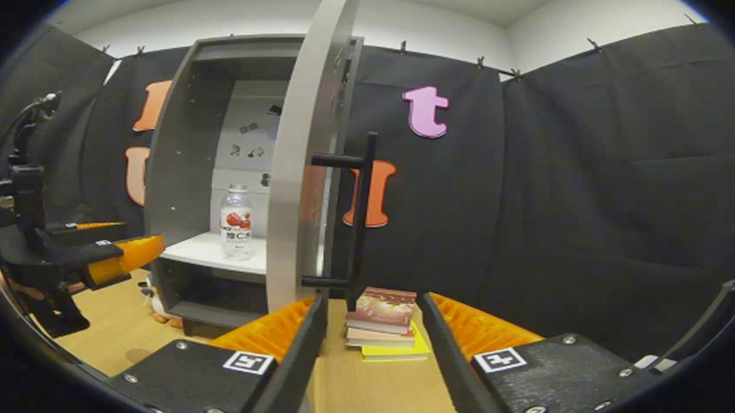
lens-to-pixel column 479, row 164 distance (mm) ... 1118
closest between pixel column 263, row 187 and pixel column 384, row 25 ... pixel column 263, row 187
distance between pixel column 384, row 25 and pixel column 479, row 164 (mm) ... 1258
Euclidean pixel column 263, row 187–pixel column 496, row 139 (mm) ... 993
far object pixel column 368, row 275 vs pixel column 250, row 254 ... pixel column 368, row 275
